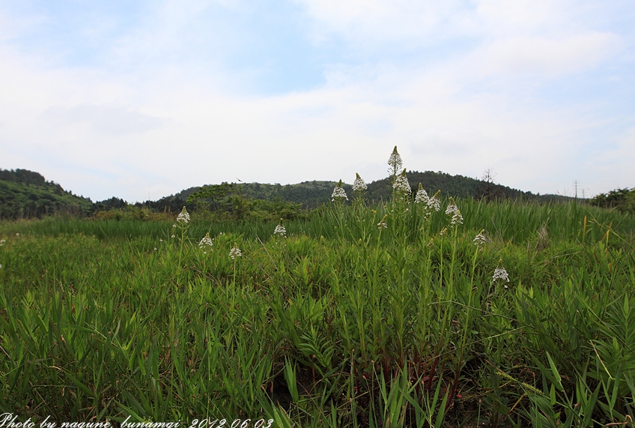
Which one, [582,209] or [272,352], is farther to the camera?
[582,209]

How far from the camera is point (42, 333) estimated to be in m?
1.99

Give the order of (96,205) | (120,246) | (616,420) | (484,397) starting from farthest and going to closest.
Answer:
(96,205) > (120,246) > (484,397) > (616,420)

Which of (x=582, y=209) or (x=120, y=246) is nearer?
(x=120, y=246)

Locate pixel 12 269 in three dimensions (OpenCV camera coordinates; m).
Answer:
(-3.77, 0.69, 4.55)

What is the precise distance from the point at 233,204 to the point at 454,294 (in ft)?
38.4

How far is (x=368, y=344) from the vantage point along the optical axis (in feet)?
6.30

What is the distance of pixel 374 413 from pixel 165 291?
6.02 feet

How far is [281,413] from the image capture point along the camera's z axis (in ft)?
5.05

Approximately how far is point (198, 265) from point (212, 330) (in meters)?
1.87

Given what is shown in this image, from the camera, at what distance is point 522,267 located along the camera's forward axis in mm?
3370

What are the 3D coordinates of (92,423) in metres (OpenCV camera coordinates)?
(-0.99, 0.92, 1.61)

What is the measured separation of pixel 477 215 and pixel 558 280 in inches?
125

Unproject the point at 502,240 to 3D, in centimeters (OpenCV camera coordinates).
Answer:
(255, 36, 496)

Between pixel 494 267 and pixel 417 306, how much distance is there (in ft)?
5.49

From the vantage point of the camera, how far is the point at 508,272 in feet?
11.0

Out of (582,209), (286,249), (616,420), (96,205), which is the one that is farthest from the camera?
(96,205)

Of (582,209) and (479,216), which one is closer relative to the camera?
(479,216)

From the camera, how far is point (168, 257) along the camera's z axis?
3.78 meters

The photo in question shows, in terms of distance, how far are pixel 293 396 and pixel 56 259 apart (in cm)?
493

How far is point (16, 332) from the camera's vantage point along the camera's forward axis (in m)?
2.08

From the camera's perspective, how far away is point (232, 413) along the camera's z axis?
1565mm

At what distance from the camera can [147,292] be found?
2924mm
